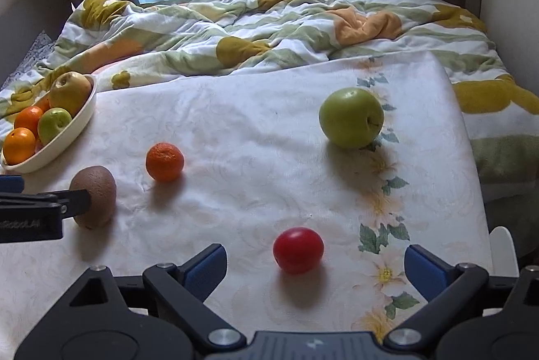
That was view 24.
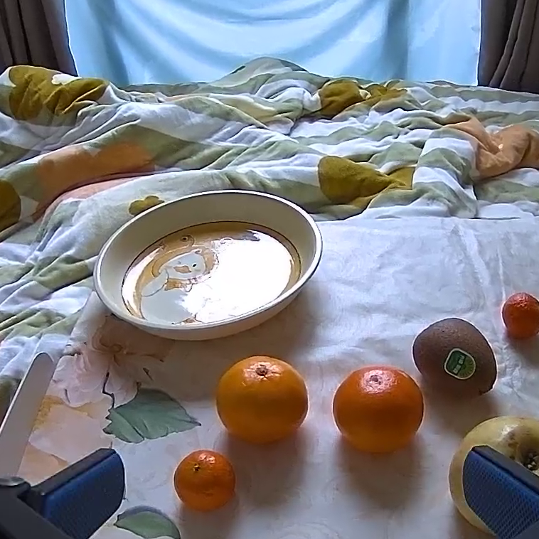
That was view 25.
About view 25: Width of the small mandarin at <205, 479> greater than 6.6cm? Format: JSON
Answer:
{"value": false}
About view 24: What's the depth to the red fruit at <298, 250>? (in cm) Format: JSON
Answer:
{"value_cm": 18.8}
